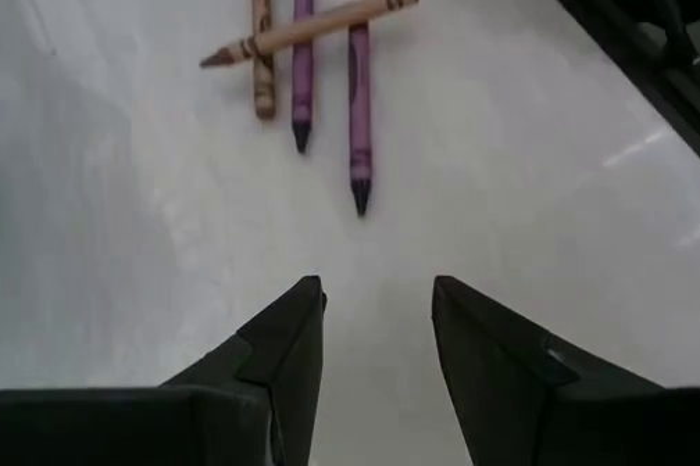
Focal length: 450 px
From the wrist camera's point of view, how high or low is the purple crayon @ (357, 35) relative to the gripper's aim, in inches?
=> 2.5 up
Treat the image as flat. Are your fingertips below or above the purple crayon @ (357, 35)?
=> below
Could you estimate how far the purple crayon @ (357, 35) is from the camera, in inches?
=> 7.5
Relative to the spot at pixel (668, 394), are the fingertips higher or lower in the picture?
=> higher
